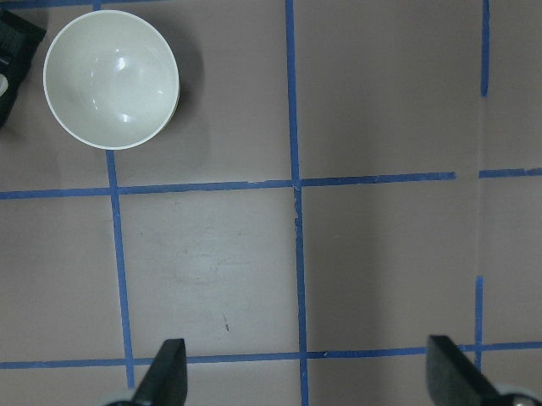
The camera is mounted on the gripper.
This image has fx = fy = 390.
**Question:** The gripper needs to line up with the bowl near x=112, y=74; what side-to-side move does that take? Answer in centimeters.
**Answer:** 19.2 cm left.

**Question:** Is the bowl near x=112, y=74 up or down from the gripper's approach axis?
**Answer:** Up.

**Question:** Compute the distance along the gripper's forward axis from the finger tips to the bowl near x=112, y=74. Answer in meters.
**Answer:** Around 0.291 m.

